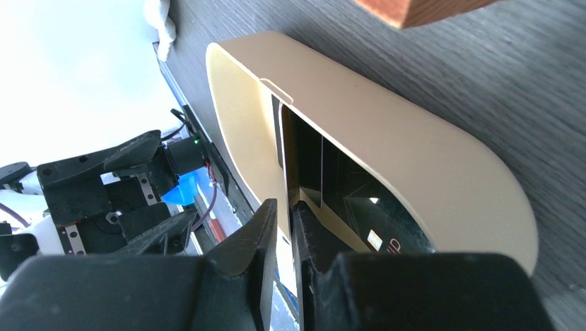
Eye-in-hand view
Camera-to-surface at (107, 233) range, in metres? A rough figure will do.
=> About 0.31m.
How far does the camera sit from the surface at (321, 238), in metres? A rough figure will do.
=> It's 0.09m away.
Is the surface at (86, 219) in front of the surface at (106, 131), as seen from the camera?
=> yes
What is the distance between the camera and the surface at (329, 84), in metres? A rough figure will do.
=> Maybe 0.12m.
Please tell me the depth of the surface at (73, 135) as seen from the camera. Measure in metres. A rough figure will do.
=> Depth: 0.74m.
